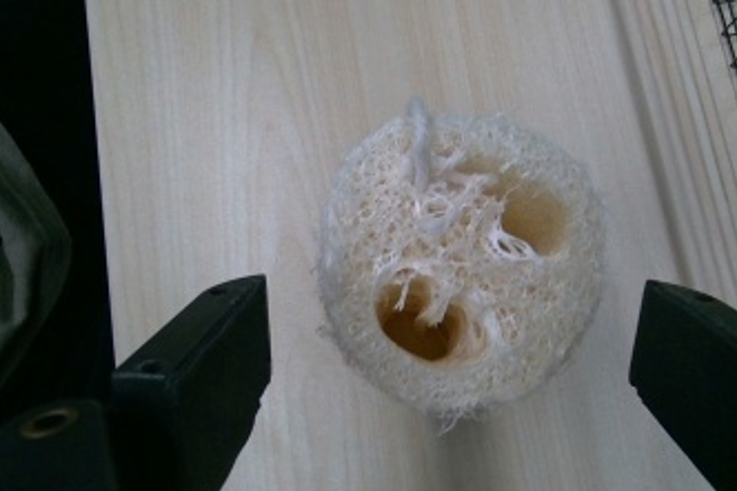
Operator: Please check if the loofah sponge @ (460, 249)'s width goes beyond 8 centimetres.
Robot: no
